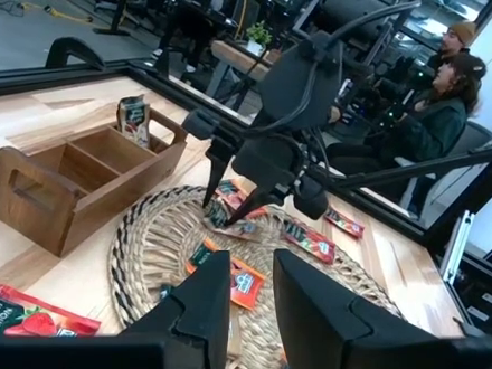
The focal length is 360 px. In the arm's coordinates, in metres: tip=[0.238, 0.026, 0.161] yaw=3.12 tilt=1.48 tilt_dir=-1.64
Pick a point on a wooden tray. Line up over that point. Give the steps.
Wooden tray: at (58, 190)
Going straight down, the gripper lands: below the image
Gap right in the image: about -0.097 m
Gap up in the image: about 0.153 m
Image right, in the arm's axes = (cos(yaw), sin(yaw)) = (cos(3.12), sin(3.12)) = (-1.000, 0.022)
Image up, in the arm's axes = (-sin(yaw), cos(yaw)) = (-0.022, -1.000)
Move = gap right * image right + gap up * image up = -0.097 * (-1.000, 0.022) + 0.153 * (-0.022, -1.000) = (0.094, -0.155) m
New position = tip + move = (0.238, 0.026) + (0.094, -0.155) = (0.332, -0.129) m
Distance to move = sqrt(0.094^2 + (-0.155)^2) = 0.181 m
Lined up before moving (within 0.02 m)? 0.181 >= 0.02, so no
